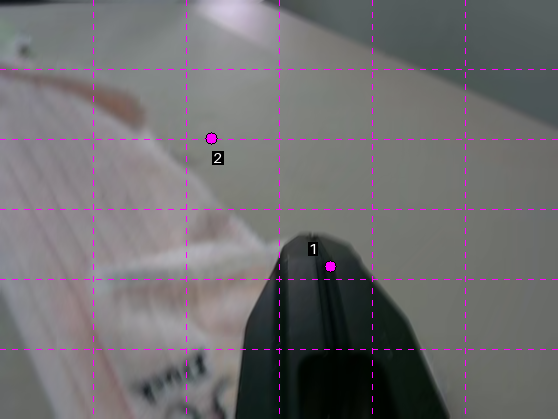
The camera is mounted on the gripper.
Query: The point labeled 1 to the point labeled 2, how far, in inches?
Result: They're about 10.9 inches apart.
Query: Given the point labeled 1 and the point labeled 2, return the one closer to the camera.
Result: The point labeled 1.
